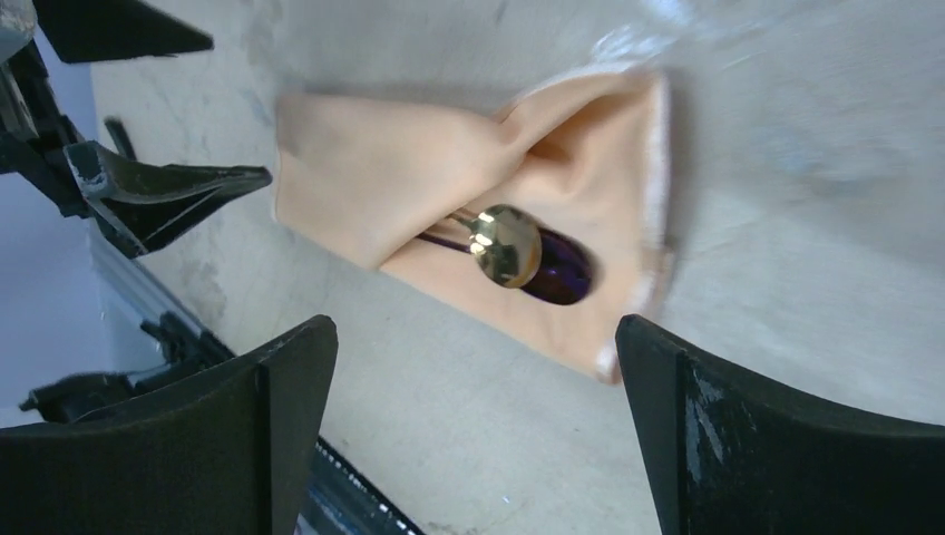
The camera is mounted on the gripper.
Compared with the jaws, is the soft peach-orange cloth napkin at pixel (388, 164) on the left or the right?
left
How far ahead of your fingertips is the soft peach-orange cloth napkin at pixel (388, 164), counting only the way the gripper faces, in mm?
128
